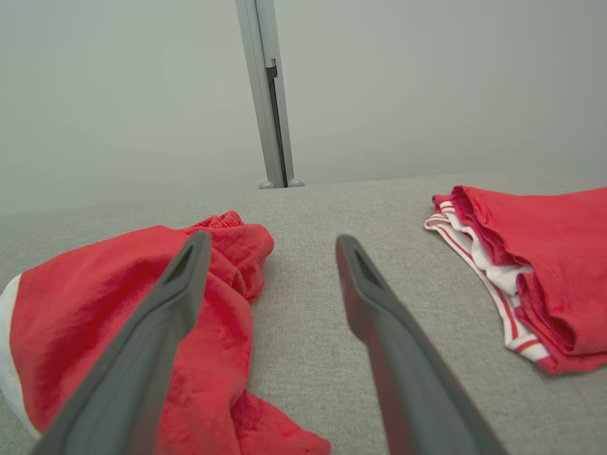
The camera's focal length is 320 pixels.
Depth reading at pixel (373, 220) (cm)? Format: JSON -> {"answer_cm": 35.0}
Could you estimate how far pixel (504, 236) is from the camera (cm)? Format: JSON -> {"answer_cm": 26.4}
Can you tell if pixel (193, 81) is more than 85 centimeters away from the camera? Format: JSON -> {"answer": false}
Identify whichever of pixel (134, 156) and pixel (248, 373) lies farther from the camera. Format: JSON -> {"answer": "pixel (134, 156)"}
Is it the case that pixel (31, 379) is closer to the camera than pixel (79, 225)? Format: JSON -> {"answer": true}
